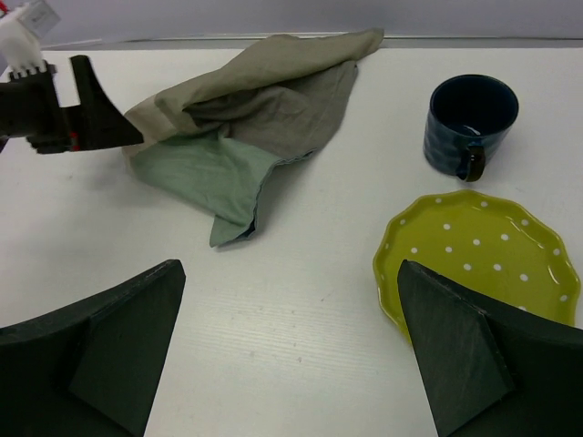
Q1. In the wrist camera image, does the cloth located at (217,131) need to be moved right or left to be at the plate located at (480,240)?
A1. Right

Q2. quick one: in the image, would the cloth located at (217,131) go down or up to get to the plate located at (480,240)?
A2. Down

